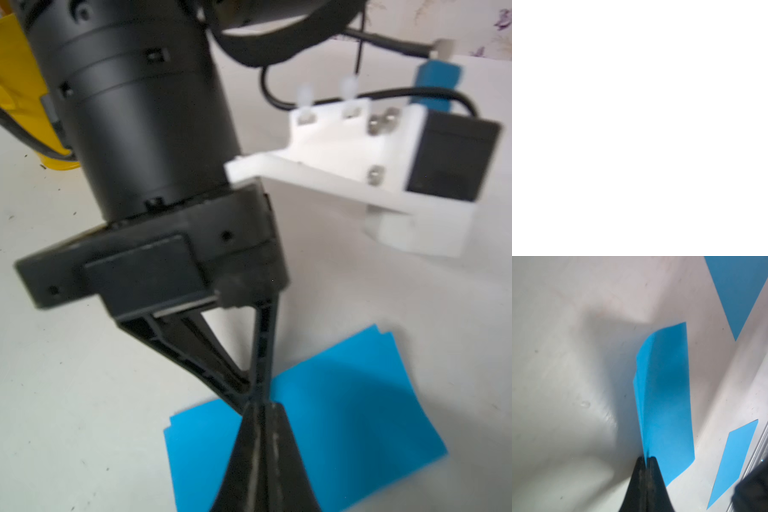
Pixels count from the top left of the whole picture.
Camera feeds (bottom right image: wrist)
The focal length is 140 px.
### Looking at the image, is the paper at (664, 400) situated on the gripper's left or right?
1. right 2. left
1

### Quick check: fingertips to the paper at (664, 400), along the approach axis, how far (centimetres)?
1.6 centimetres.

